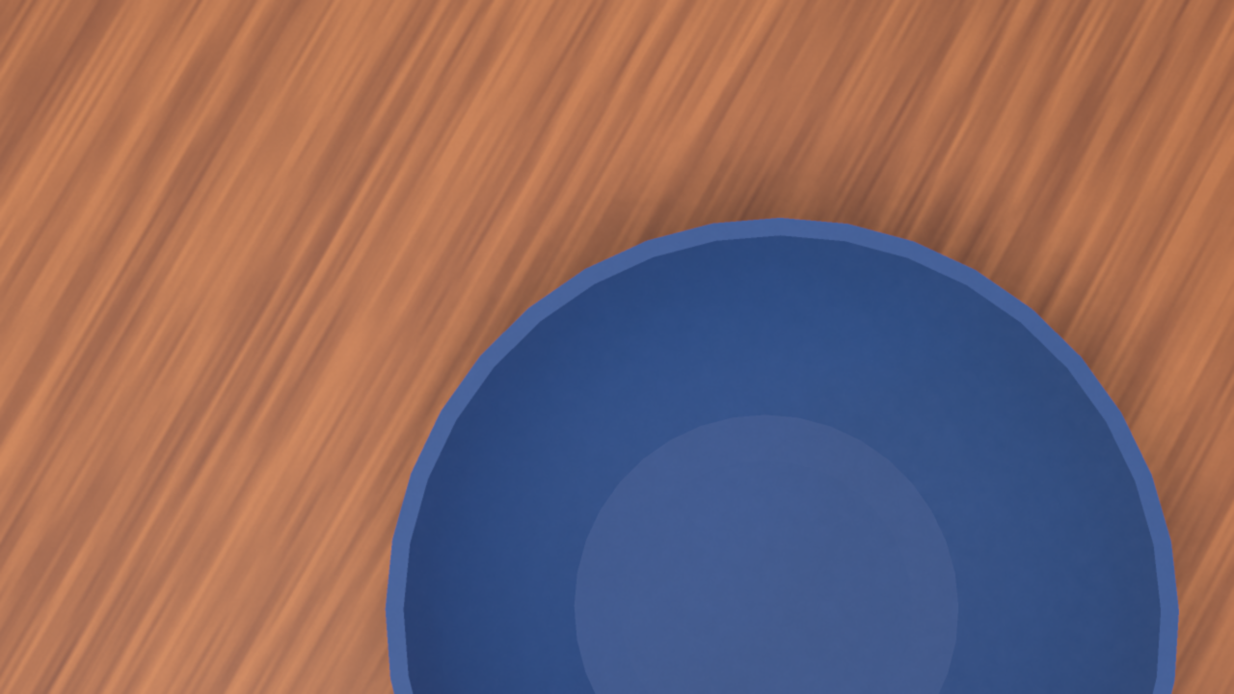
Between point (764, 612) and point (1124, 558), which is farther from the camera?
point (764, 612)

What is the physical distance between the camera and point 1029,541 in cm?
37.9

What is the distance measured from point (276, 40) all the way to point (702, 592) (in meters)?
0.13

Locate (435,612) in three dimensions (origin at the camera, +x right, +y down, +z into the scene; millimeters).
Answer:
(-31, 45, 363)

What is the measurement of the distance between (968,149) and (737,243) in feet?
0.21

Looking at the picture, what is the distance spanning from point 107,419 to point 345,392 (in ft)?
0.15

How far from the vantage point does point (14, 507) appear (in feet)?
1.29

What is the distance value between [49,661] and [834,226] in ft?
0.54

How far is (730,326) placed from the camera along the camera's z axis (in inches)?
14.97

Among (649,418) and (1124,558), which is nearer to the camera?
(1124,558)

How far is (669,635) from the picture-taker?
389mm

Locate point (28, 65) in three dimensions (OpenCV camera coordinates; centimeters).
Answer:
(-11.1, -5.3, 40.3)

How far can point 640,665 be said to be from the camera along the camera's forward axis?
1.273 ft

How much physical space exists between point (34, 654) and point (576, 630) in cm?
10.0

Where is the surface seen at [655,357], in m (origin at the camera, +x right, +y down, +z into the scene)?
(0.007, 0.002, 0.381)

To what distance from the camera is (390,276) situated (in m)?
0.40

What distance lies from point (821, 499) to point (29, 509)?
0.15 metres

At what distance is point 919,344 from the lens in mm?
377

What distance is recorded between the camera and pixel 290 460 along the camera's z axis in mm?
396

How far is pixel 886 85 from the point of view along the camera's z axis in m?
0.40

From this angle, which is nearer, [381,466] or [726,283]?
[726,283]
